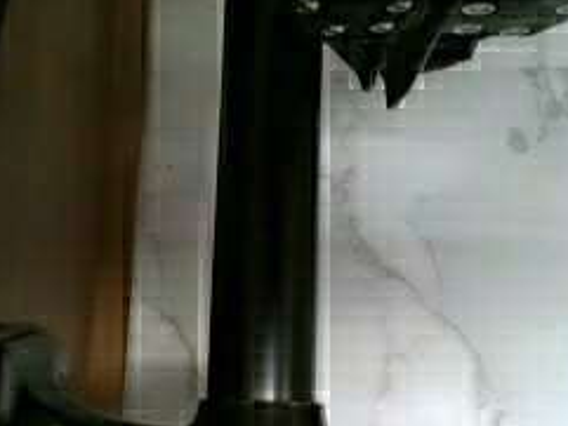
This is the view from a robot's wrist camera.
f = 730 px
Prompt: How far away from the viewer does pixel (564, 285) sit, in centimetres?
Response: 21.8 centimetres.

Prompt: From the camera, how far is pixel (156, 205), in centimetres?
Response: 21.8 centimetres.

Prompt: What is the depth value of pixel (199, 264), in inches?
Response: 8.4 inches.

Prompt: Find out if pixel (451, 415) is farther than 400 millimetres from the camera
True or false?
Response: False.

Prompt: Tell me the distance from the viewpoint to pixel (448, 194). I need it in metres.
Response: 0.223 metres.

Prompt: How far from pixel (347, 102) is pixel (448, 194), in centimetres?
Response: 4.2 centimetres.

